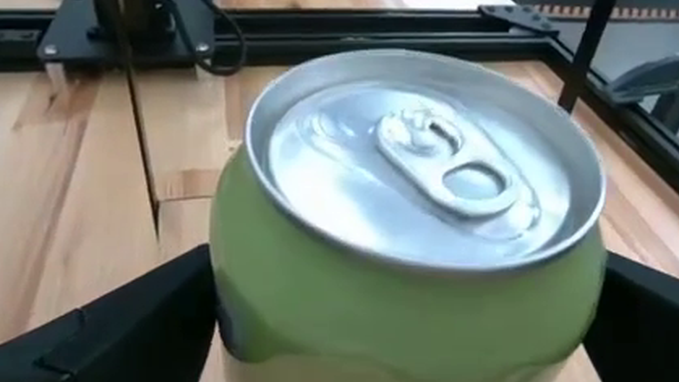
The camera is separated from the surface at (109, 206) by 0.30 meters.
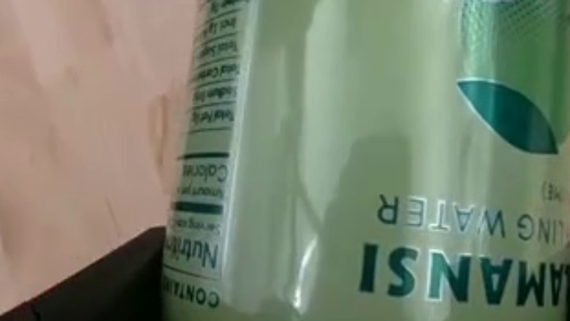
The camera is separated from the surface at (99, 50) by 0.26 meters.
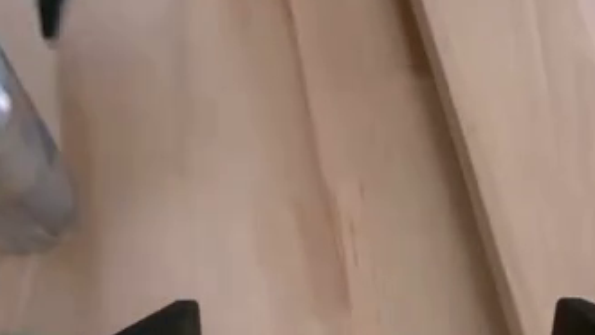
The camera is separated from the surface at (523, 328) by 0.28 meters.
